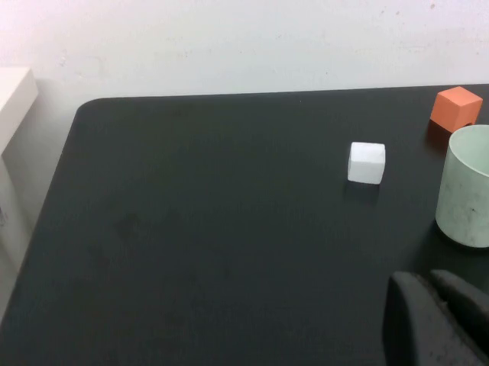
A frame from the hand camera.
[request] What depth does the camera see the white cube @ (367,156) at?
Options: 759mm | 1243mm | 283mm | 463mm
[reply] 463mm
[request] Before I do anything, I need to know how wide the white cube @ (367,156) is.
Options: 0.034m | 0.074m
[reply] 0.034m
